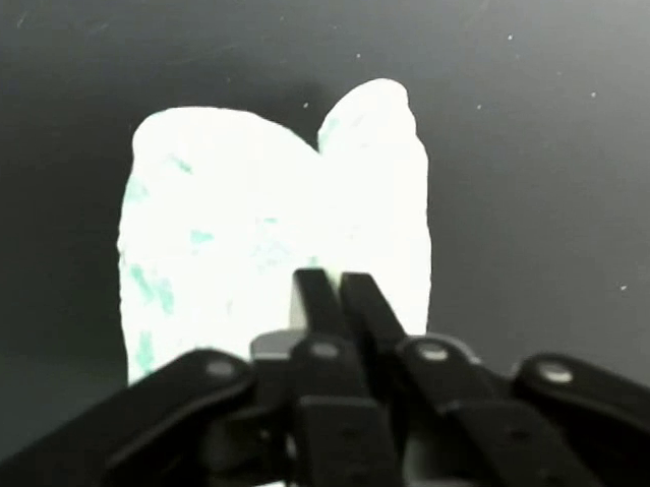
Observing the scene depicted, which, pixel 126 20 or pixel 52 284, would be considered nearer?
pixel 126 20

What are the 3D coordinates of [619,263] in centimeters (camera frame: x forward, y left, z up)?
(40.3, -14.5, -1.0)

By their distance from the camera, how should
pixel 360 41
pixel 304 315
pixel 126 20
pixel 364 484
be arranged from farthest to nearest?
pixel 360 41 → pixel 126 20 → pixel 304 315 → pixel 364 484

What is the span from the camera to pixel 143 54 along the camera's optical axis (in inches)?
12.27

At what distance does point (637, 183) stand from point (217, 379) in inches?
12.48

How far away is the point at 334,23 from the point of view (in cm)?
32.1

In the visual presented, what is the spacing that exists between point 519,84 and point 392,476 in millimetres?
285

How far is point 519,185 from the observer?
1.222ft

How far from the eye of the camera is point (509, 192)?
37.3cm

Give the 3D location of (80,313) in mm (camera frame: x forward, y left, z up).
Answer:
(365, 124, -36)

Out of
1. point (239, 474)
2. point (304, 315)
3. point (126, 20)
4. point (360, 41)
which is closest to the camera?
point (239, 474)

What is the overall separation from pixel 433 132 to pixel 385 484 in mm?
277

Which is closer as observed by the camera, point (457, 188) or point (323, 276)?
point (323, 276)

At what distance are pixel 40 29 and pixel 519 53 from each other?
207 mm

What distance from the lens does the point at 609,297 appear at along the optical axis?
41.2cm

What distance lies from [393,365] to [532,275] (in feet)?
0.920

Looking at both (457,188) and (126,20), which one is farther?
(457,188)

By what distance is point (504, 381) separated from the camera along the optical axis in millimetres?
134

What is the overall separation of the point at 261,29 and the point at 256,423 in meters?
0.231

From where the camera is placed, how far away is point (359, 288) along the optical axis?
15.8 cm

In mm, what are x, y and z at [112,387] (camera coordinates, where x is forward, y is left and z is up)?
(389, 114, -78)

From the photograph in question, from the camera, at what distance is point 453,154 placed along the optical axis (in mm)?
359

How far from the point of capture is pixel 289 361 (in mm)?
127
